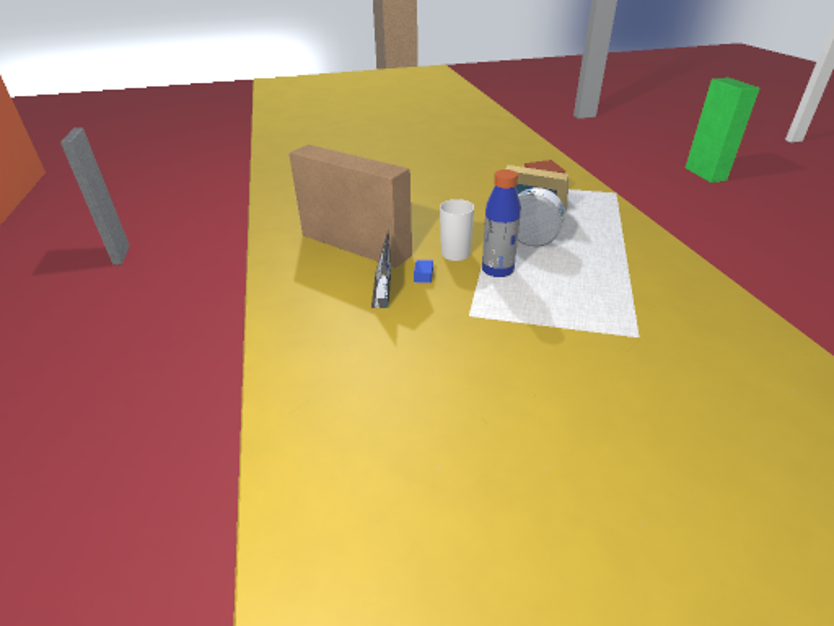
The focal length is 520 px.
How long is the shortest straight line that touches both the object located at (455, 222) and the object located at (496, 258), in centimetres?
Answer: Approximately 3 centimetres.
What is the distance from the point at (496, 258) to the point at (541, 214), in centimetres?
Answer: Approximately 11 centimetres.
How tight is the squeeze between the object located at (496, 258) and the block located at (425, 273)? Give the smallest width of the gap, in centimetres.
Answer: Approximately 7 centimetres.
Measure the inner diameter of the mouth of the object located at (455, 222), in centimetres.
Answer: Approximately 5 centimetres.
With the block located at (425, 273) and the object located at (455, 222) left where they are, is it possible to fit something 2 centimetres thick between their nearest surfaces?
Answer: Yes.
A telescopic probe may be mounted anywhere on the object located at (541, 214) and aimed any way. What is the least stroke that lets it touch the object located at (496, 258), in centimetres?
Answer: Approximately 6 centimetres.
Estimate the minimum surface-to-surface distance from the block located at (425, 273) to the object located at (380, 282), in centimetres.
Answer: Approximately 3 centimetres.
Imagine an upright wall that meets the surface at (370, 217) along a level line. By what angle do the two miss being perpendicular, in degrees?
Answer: Approximately 90°.
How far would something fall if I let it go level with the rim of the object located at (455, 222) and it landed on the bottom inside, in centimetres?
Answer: Approximately 7 centimetres.
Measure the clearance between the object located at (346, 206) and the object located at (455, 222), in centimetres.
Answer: Approximately 4 centimetres.
